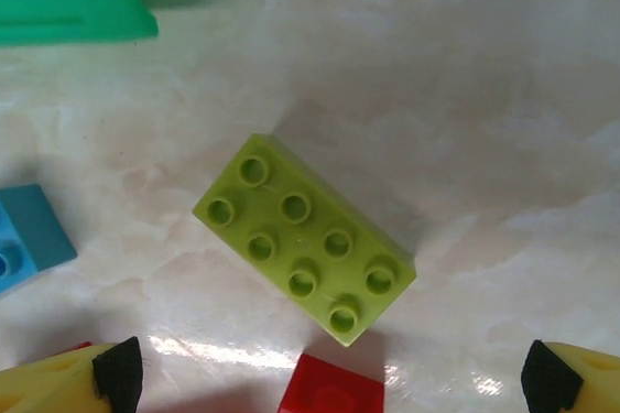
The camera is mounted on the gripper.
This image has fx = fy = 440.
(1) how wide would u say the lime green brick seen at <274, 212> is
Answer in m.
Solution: It measures about 0.033 m.
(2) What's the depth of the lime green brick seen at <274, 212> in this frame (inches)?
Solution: Estimated at 5.0 in.
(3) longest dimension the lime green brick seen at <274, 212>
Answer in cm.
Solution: 6.2 cm or so.
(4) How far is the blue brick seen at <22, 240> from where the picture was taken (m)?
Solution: The camera is 0.143 m from the blue brick seen at <22, 240>.
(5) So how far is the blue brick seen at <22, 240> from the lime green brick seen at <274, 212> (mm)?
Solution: The distance is about 88 mm.
